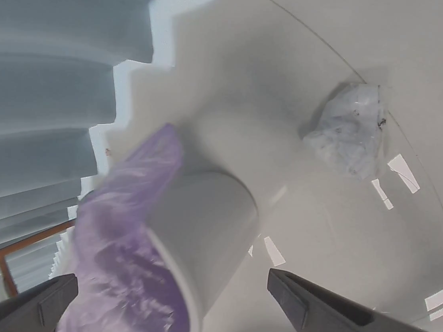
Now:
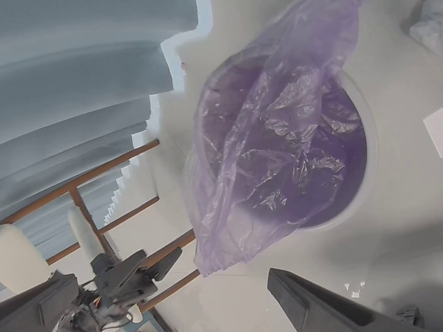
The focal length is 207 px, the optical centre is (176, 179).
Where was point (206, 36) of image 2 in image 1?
[126, 128]
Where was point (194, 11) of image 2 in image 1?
[113, 105]
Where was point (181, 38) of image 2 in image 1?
[103, 127]
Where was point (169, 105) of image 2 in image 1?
[98, 185]
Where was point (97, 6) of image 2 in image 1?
[12, 108]
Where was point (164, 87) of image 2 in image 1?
[89, 171]
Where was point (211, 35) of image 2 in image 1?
[130, 127]
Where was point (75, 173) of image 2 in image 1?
[9, 239]
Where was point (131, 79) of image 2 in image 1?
[55, 164]
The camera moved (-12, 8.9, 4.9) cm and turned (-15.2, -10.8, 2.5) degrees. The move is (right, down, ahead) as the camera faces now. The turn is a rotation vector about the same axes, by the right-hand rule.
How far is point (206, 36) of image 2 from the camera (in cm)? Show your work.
Match in image 1: (126, 128)
Lens distortion: too large to triangulate
Depth by eye ≈ 45.6 cm
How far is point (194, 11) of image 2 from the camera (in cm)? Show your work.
Match in image 1: (113, 105)
Lens distortion: too large to triangulate
Depth by eye ≈ 40.1 cm
